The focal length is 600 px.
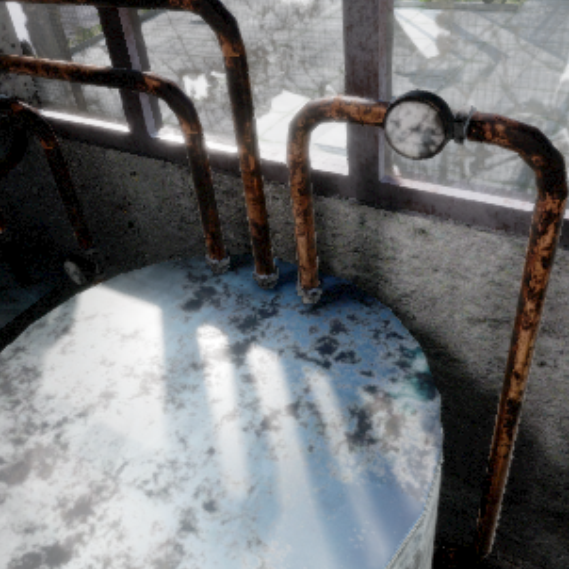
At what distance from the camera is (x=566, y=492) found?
3017 millimetres

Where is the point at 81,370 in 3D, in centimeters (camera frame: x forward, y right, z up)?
(263, -90, -38)

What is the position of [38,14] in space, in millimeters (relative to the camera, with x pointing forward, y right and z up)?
(17766, -7574, 8299)

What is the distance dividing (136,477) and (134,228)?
73.2 inches

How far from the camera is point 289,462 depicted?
218cm

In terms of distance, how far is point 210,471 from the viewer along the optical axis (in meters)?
2.18

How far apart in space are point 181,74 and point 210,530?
11516 millimetres

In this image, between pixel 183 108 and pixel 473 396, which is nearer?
pixel 183 108

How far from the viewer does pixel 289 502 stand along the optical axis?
2063mm

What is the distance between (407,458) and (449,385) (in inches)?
36.7

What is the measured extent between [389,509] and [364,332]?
32.7 inches

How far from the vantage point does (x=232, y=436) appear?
7.51 ft

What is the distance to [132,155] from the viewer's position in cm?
326

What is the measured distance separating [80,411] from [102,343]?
15.4 inches

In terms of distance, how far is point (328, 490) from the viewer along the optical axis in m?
2.08

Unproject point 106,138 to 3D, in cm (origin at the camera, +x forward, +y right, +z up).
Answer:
(336, -103, 84)

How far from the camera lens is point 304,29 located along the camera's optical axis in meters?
13.6

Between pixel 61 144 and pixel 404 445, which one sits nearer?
pixel 404 445

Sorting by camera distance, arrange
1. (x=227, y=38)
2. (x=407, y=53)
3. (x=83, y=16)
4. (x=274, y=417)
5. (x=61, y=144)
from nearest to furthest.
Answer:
1. (x=227, y=38)
2. (x=274, y=417)
3. (x=61, y=144)
4. (x=407, y=53)
5. (x=83, y=16)

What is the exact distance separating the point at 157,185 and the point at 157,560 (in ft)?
6.56

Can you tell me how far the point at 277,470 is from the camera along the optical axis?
7.09 ft

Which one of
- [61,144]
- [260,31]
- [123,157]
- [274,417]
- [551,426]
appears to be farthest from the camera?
[260,31]

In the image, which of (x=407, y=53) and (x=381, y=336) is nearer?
(x=381, y=336)
